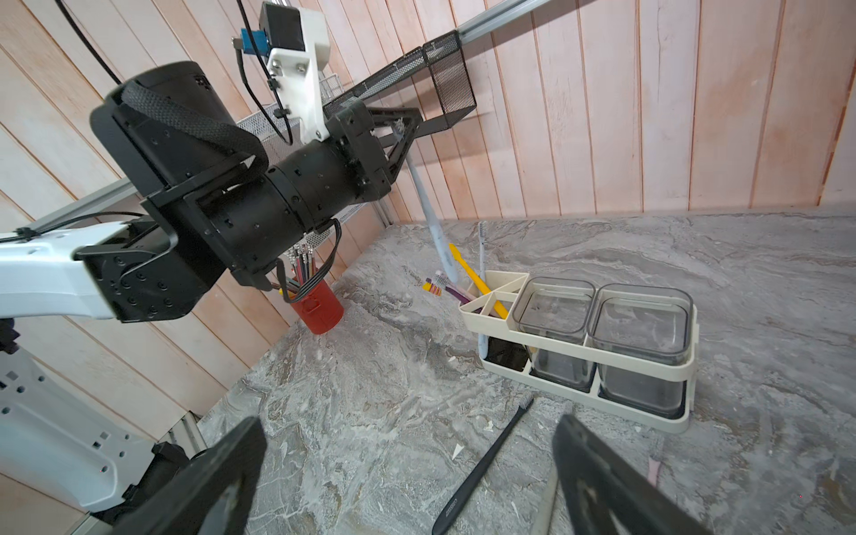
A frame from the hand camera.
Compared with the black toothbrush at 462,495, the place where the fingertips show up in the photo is higher.
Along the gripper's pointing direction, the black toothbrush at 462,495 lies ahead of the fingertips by 0.13 m.
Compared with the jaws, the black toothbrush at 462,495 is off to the right.
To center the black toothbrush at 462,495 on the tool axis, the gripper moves 0.06 m right and 0.28 m down.
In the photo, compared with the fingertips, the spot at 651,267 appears higher.
